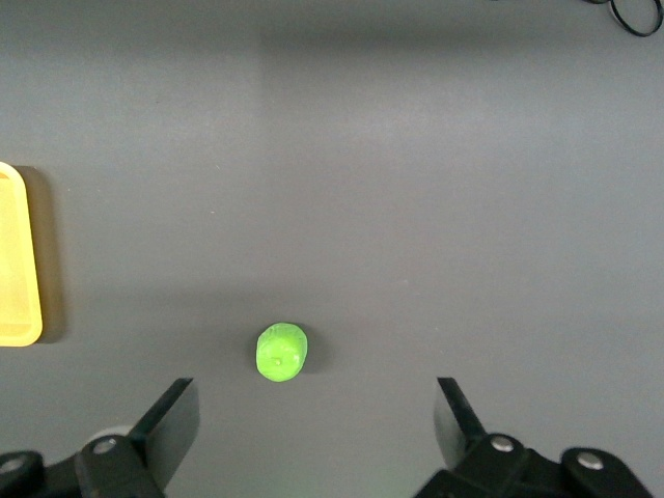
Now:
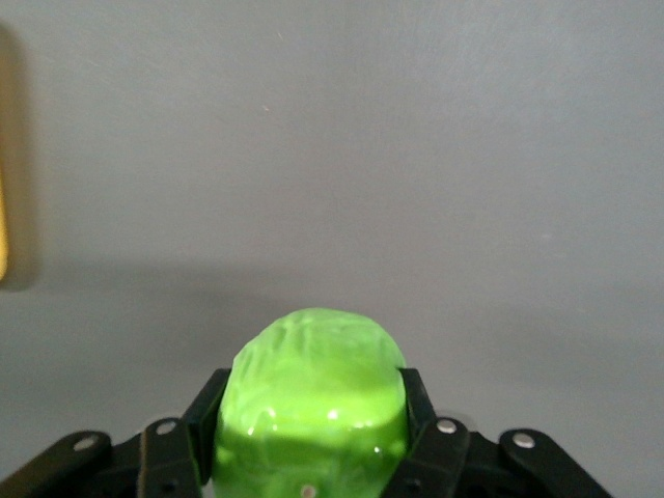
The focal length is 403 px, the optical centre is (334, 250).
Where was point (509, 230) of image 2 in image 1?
[380, 278]
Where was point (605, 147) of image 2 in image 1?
[434, 221]
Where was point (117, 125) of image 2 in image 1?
[115, 228]
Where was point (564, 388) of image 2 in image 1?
[435, 382]
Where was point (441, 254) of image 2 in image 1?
[337, 297]
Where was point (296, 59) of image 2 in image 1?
[228, 181]
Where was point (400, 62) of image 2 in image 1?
[295, 178]
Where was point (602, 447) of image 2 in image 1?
hidden
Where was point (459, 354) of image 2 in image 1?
[358, 364]
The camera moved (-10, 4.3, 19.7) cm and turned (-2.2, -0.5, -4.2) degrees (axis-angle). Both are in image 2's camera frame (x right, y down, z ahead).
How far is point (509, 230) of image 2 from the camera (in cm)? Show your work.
Same point in image 1: (380, 278)
Lens distortion: small
Without the rotation = (380, 278) rotated by (2.2, 0.5, 4.2) degrees = (382, 266)
Parallax in x = 382 - 509 = -127 px
Pixels from centre = 382 - 334 = 48 px
Depth = (focal length * move right - pixels from centre * move ahead) / parallax = (403 * (-10) - 48 * 19.7) / (-127) = (-4030 - 945.6) / (-127) = -4975.6 / (-127) = 39.2 cm
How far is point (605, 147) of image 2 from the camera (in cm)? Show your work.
Same point in image 1: (434, 221)
Lens distortion: small
Without the rotation = (434, 221) rotated by (2.2, 0.5, 4.2) degrees = (440, 213)
Parallax in x = 440 - 605 = -165 px
Pixels from centre = 440 - 334 = 106 px
Depth = (focal length * move right - pixels from centre * move ahead) / parallax = (403 * (-10) - 106 * 19.7) / (-165) = (-4030 - 2088.2) / (-165) = -6118.2 / (-165) = 37.1 cm
